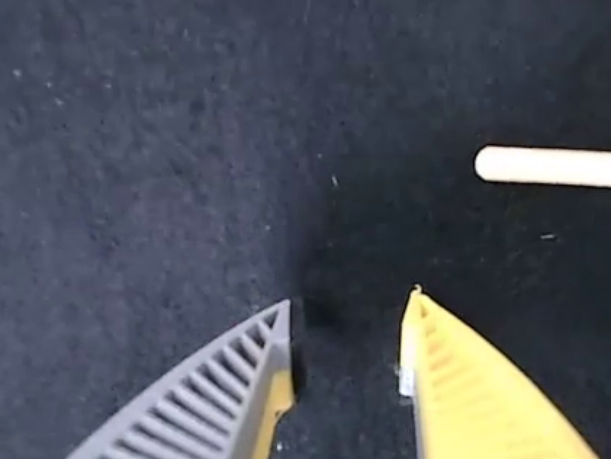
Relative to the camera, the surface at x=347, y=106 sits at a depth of 11 cm.
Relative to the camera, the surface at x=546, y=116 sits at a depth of 11 cm.
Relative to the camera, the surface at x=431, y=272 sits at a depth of 12 cm.
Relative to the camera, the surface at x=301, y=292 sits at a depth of 13 cm.
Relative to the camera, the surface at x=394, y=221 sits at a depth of 12 cm.
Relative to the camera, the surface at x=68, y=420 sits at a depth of 14 cm.
